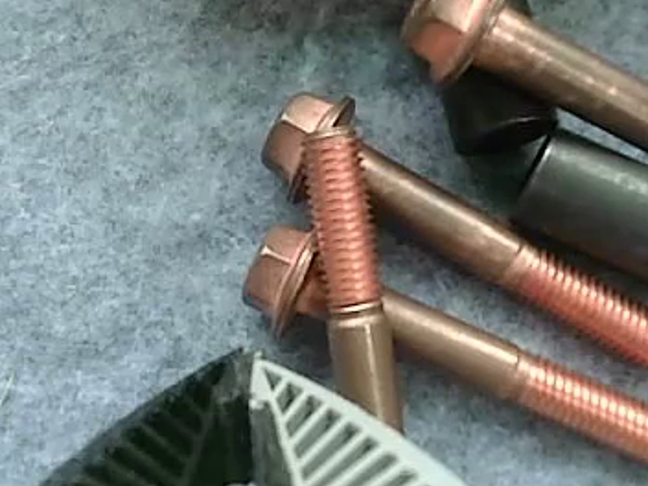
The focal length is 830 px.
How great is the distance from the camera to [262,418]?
0.374 feet

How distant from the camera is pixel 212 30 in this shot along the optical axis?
0.16 meters

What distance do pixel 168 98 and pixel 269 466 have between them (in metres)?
0.08

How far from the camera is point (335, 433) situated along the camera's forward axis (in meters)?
0.11

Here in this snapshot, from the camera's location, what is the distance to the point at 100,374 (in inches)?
5.84

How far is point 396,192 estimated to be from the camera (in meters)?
0.14

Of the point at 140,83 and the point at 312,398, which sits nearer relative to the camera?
the point at 312,398

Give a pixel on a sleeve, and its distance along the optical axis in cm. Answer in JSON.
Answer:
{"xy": [490, 115], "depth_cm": 13.5}

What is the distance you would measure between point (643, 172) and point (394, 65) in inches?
1.90

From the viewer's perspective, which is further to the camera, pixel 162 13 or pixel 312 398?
pixel 162 13

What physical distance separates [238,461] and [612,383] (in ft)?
0.21

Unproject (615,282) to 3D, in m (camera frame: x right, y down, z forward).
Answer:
(0.050, 0.007, 0.143)

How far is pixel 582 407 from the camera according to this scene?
0.13m

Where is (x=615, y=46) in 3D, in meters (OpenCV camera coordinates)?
(0.052, -0.035, 0.152)

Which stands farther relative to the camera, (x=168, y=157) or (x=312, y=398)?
(x=168, y=157)

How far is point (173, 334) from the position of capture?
0.15 m

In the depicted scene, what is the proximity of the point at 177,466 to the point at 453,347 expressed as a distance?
0.174ft

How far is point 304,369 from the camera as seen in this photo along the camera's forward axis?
0.14m
